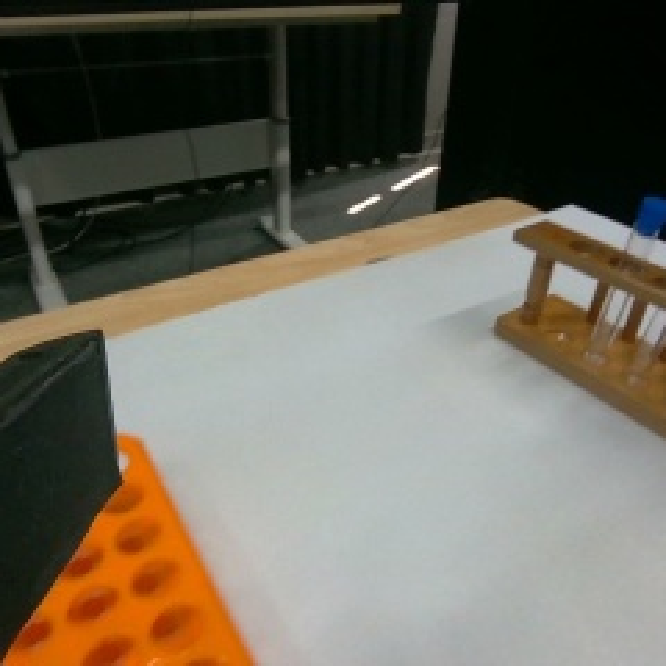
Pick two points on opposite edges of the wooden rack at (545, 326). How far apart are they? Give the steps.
Actual size ~ 9.0 cm
Edge pixels: (597, 395), (653, 265)
Size in the image = sqrt((653 - 597)**2 + (395 - 265)**2) = 142 px
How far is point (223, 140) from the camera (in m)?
1.793
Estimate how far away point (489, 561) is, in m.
0.287
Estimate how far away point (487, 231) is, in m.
0.616
